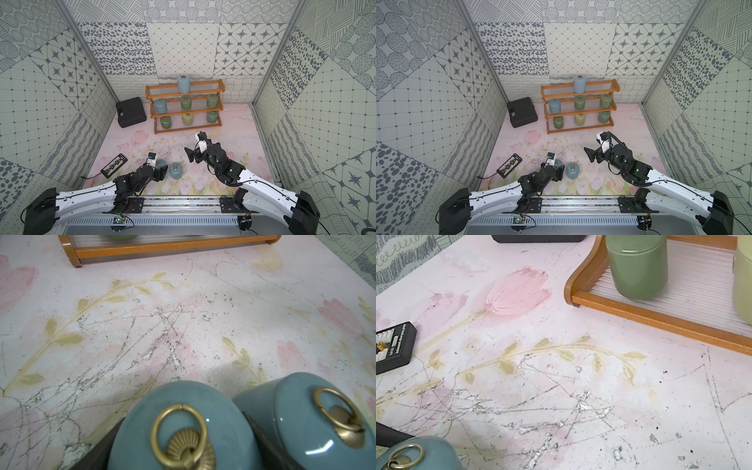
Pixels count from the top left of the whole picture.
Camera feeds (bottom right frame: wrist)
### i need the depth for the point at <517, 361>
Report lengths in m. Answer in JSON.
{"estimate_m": 0.439}

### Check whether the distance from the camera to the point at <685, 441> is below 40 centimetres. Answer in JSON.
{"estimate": true}

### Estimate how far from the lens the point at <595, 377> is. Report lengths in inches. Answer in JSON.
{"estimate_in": 15.3}

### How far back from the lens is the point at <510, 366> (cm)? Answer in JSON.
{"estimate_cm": 43.8}

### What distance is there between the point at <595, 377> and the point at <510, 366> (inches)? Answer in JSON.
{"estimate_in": 4.6}

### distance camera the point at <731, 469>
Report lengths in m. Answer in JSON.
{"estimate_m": 0.284}

